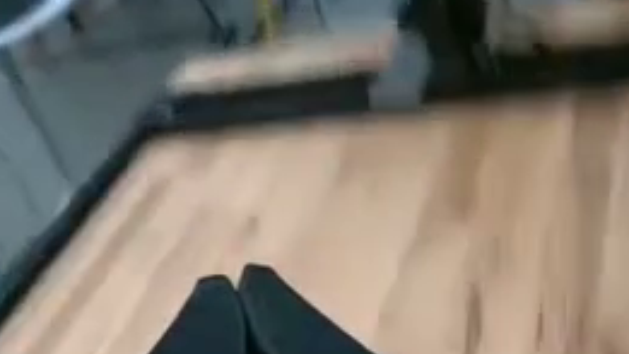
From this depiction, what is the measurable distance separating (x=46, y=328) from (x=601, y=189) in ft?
1.502

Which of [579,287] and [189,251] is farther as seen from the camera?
[189,251]

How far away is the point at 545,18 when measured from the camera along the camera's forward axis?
2.625 ft

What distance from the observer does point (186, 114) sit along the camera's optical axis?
0.889 metres

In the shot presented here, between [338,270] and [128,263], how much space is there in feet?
0.675

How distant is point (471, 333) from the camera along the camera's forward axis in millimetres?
537

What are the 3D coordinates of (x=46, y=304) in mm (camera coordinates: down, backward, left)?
(119, -692, 247)

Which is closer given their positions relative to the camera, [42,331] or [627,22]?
[42,331]

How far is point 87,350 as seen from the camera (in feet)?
2.048

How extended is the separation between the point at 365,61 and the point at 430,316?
362 mm

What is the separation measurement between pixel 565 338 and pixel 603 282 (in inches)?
2.04

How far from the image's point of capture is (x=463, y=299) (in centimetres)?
56.1

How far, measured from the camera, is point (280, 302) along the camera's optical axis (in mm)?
94

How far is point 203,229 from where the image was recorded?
0.716 metres

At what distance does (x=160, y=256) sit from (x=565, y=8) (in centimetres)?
45.4

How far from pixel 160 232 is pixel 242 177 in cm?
9.8

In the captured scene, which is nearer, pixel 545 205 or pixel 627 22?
pixel 545 205

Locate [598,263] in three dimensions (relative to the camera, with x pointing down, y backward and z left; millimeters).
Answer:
(57, -558, -181)

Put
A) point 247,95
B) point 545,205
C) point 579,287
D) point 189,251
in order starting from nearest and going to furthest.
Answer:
1. point 579,287
2. point 545,205
3. point 189,251
4. point 247,95

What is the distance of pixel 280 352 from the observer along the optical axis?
3.15 inches

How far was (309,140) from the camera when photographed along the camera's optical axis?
30.97 inches

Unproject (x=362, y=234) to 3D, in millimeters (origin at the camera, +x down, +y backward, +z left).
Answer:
(47, -649, -35)

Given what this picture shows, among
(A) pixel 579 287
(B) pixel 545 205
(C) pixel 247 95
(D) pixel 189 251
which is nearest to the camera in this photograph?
(A) pixel 579 287
